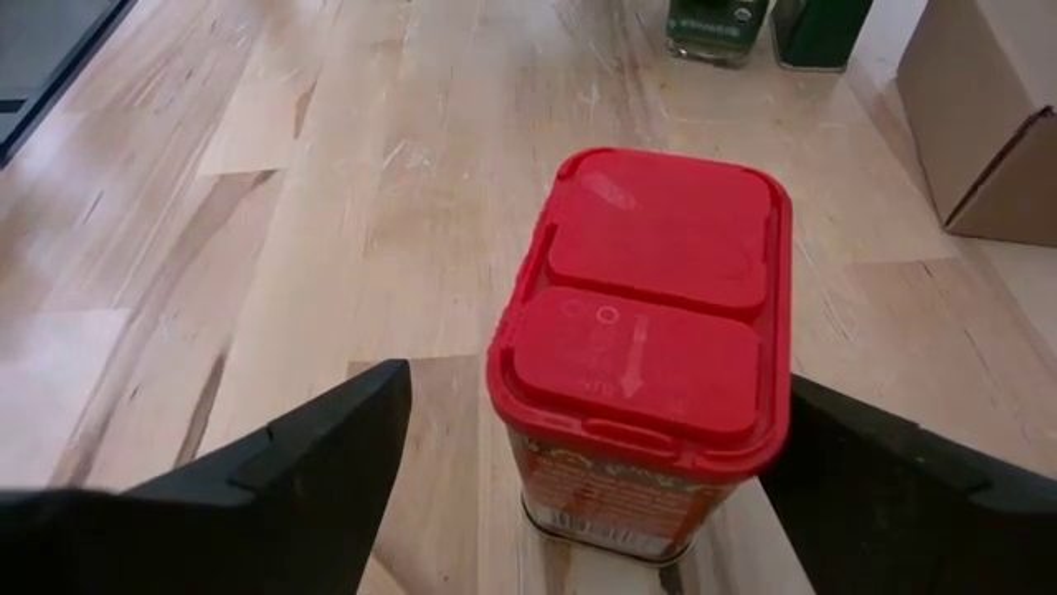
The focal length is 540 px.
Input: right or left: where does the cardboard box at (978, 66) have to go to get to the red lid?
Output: left
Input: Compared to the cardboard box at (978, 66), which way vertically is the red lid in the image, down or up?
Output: down
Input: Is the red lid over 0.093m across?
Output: no
